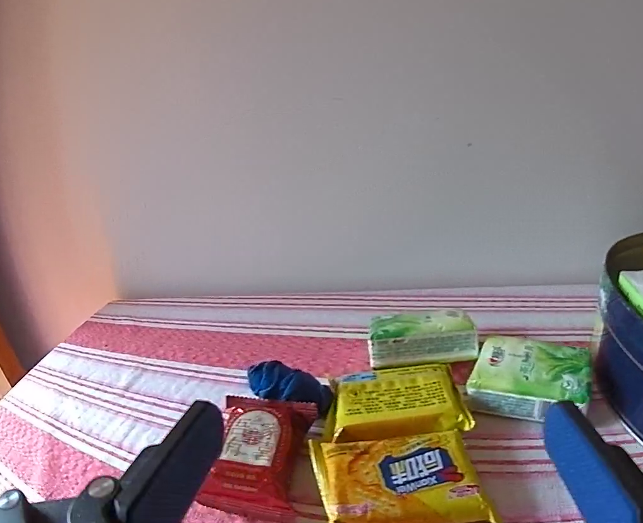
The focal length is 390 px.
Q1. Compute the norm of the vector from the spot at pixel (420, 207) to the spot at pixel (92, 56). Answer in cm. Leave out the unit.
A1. 44.2

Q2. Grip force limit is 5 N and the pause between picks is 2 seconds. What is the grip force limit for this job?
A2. The grip force limit is 5 N.

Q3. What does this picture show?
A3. It shows several small packaged items and a crumpled blue object on a striped cloth, with a gripper's fingers at the bottom of the view.

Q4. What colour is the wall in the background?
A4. Mostly pale grey

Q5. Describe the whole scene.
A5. A surface covered with a pink and white striped cloth stands against a plain wall. On it are a red packet, two yellow packets, two green and white boxes or packs and a crumpled dark blue object, with part of a round blue container at the right edge. Two gripper fingers reach in from the bottom of the view.

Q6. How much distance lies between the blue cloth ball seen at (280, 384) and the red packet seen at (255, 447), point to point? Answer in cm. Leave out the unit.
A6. 4.7

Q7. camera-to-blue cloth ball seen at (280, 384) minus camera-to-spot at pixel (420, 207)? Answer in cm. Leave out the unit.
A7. -12.7

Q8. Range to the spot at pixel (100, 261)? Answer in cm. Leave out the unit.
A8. 48.5

